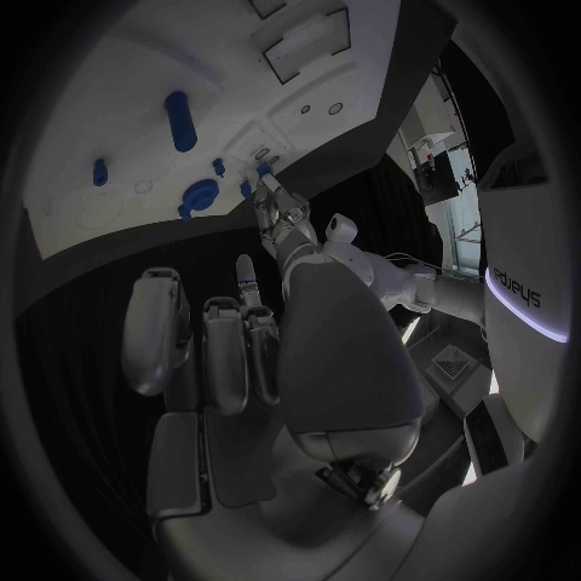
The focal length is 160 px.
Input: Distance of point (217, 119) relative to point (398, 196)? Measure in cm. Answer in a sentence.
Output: Between point (398, 196) and point (217, 119), the distance is 156.3 cm.
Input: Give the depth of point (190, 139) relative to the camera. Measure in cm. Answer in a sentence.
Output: In this image, the depth of point (190, 139) is roughly 8.0 cm.
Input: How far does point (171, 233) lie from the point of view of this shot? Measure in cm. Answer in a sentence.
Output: The z-distance from the camera to point (171, 233) is 31.9 cm.
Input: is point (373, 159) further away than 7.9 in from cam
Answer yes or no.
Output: Yes.
